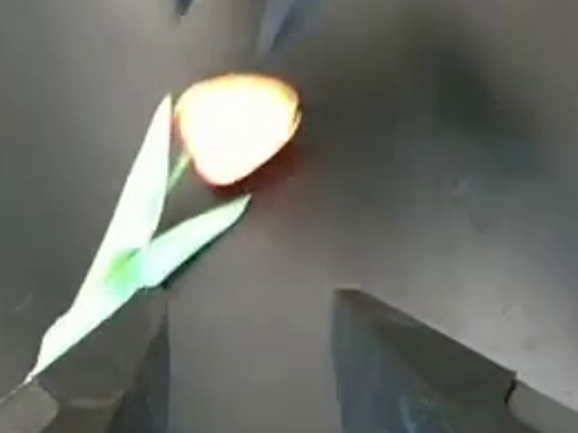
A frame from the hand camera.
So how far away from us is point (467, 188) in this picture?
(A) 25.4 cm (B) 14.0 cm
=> A
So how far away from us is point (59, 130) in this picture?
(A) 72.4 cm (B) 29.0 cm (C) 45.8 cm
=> B
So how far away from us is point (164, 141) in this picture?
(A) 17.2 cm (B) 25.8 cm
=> B
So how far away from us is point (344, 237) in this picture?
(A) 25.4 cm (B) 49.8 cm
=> A
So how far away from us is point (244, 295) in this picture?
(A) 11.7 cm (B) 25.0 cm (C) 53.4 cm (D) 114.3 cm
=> B
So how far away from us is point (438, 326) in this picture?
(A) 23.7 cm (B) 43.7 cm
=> A
